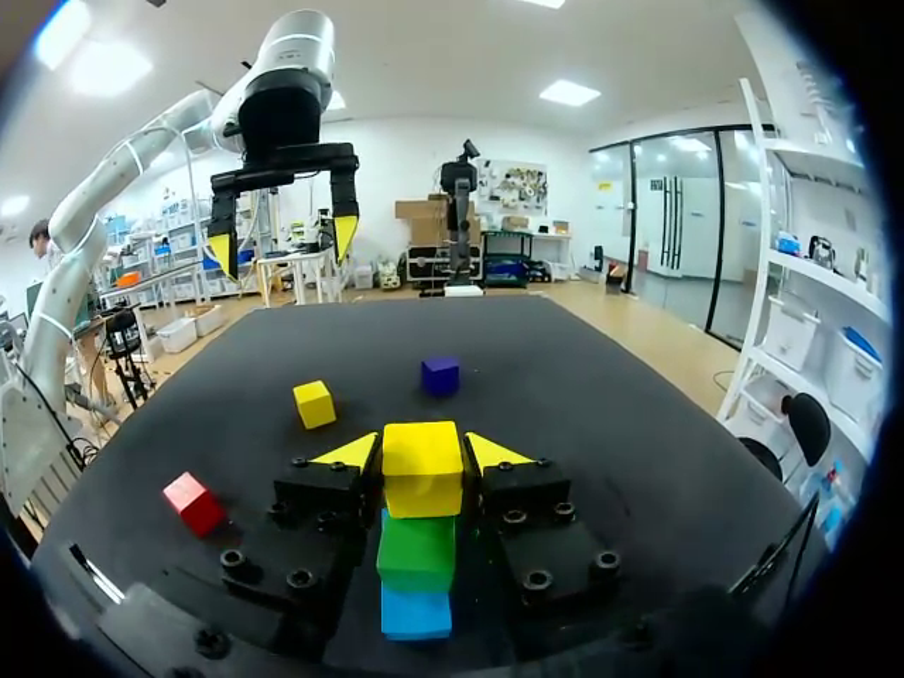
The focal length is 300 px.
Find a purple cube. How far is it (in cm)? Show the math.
Position in the image: (438, 370)
Edge pixels: (439, 358), (439, 396)
Size in the image = 396 - 358 = 38 px
True size: about 4.0 cm
Distance from the camera = focal length * true size / size in the image = 300 * 4.0 / 38 = 31.6 cm
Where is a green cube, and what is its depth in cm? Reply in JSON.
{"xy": [415, 558], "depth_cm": 8.9}
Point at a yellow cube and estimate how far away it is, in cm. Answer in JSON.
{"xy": [312, 396], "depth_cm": 24.9}
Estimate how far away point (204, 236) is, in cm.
344.8
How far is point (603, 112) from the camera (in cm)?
280.1
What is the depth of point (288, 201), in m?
3.69
